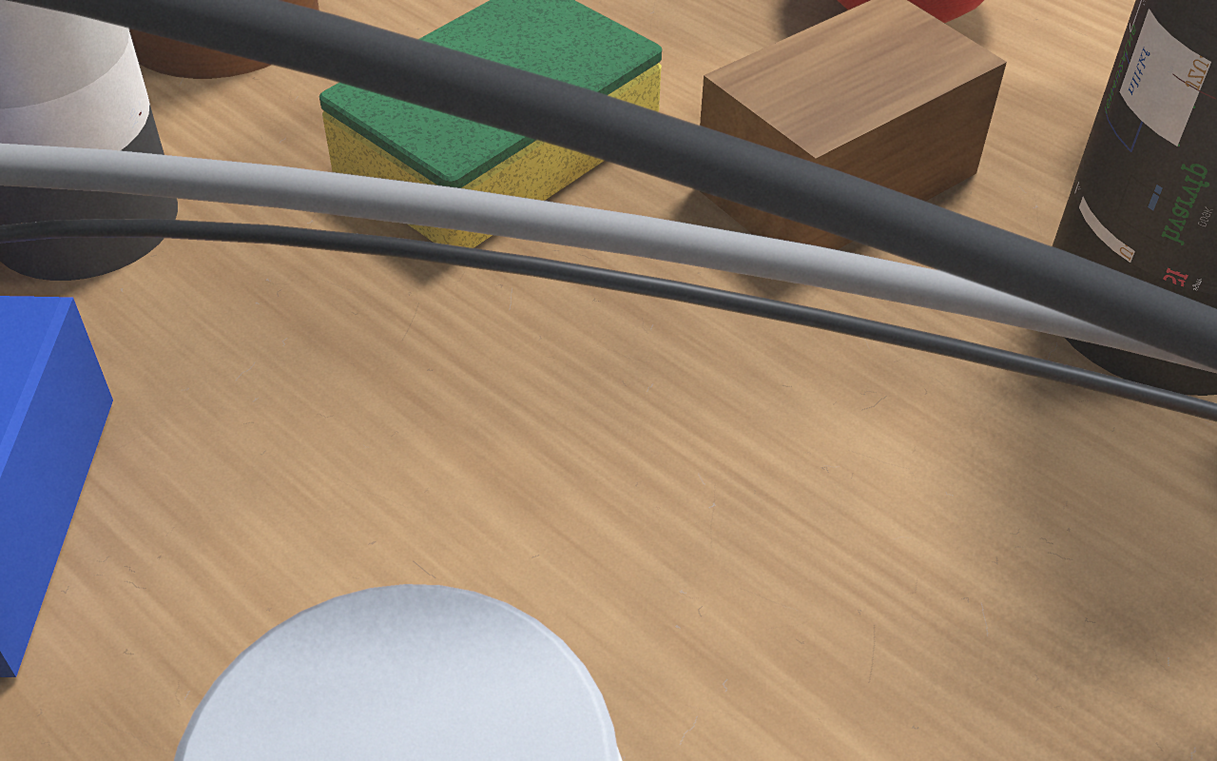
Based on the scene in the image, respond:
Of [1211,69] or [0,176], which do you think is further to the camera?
[1211,69]

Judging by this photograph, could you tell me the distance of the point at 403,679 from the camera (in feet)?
0.646

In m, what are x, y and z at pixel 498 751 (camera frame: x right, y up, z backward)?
(-0.015, -0.052, -0.189)

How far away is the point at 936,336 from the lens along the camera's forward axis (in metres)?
0.221

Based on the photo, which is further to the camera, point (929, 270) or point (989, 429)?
point (989, 429)

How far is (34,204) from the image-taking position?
1.311ft

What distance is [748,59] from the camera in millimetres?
430

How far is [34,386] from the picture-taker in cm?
33.5

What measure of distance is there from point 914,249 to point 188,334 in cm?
27.6

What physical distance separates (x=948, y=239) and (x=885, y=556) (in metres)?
0.181

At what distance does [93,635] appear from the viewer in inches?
13.26

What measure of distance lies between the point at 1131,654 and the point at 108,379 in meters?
0.291

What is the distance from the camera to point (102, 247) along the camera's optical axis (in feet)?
1.371

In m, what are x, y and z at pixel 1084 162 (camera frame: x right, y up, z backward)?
(0.137, 0.063, -0.388)

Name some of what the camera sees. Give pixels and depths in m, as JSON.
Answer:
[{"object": "block", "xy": [860, 106], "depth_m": 0.414}]

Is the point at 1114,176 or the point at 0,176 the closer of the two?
the point at 0,176

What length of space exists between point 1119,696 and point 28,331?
28.8 cm

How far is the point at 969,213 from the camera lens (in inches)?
17.71
